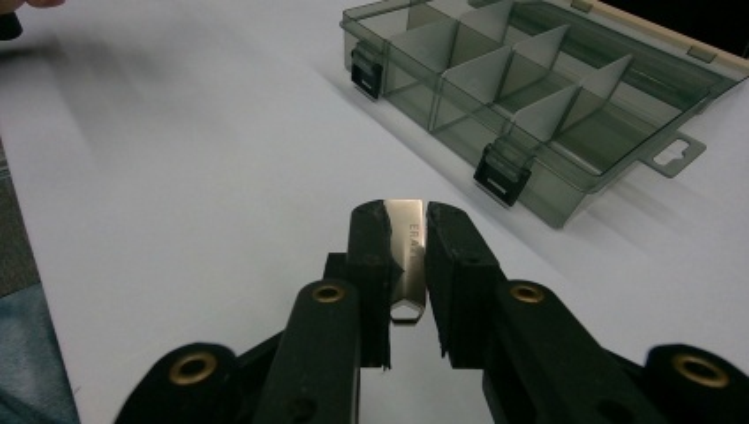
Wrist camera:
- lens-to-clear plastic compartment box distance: 206 mm
